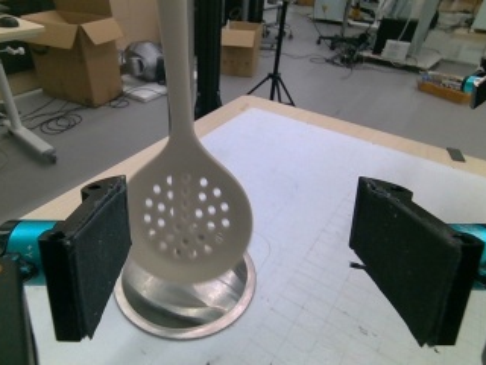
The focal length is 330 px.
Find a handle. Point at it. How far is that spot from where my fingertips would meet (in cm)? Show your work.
Where the fingertips would meet: pixel (236, 204), depth ~ 11.4 cm
Handle: pixel (175, 15), depth ~ 19.6 cm
Ahead = object depth - fingertip depth = 19.6 - 11.4 = 8.2 cm
Right of the fingertips ~ -2.9 cm
Down from the fingertips ~ -10.7 cm
Distance = sqrt(ahead**2 + right**2 + down**2) = sqrt(8.2**2 + (-2.9)**2 + (-10.7)**2) = 13.8 cm
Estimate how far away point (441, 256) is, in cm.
6.7
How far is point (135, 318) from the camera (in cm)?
30.5
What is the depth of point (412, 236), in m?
0.077
